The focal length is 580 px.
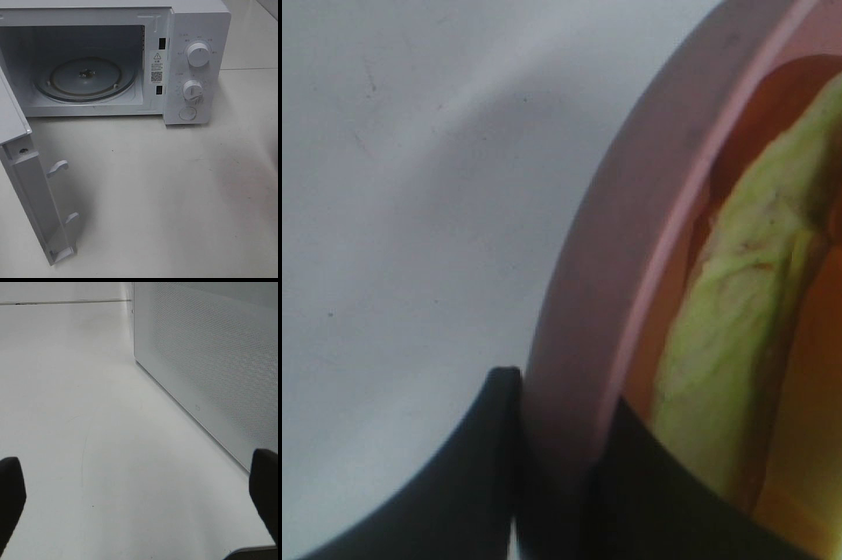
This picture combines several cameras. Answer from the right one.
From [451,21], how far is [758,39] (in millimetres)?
193

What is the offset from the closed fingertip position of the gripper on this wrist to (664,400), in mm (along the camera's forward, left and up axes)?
(3, -25, 1)

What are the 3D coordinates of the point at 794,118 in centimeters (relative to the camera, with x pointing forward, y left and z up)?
(11.4, -4.5, 3.1)

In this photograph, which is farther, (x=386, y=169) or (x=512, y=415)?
(x=386, y=169)

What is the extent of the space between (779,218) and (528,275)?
0.665 ft

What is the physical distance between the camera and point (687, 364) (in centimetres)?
12.3

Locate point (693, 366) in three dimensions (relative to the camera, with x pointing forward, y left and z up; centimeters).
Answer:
(12.4, -2.7, -1.8)

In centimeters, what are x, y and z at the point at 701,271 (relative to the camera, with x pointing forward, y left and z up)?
(11.8, -2.8, 0.2)

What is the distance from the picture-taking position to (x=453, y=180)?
0.263 m

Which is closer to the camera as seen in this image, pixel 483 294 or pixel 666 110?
pixel 666 110

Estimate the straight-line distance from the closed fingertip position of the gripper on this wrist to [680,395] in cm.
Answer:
2.9

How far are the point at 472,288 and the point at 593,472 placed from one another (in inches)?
8.26

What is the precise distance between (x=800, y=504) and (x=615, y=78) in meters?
0.252

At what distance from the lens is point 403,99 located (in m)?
0.237

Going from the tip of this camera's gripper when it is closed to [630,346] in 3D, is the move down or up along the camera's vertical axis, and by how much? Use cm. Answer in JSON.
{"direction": "up", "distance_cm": 1.8}

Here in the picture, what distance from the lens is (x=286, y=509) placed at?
0.246 metres

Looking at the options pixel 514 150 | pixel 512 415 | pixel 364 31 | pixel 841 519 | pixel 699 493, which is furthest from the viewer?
pixel 514 150

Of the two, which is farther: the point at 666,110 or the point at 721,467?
the point at 721,467

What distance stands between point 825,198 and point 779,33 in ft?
0.152

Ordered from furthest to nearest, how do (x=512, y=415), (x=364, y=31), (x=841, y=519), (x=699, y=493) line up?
(x=364, y=31)
(x=841, y=519)
(x=512, y=415)
(x=699, y=493)

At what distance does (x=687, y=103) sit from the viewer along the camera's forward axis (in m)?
0.083

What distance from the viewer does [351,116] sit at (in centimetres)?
22.4

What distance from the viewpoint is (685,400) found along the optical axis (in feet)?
0.412

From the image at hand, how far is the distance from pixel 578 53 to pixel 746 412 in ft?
0.736

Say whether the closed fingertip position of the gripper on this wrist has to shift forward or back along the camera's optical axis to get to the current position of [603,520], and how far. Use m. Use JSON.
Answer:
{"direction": "back", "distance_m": 0.046}

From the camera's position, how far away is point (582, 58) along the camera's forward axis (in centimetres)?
30.0

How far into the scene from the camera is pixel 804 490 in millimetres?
124
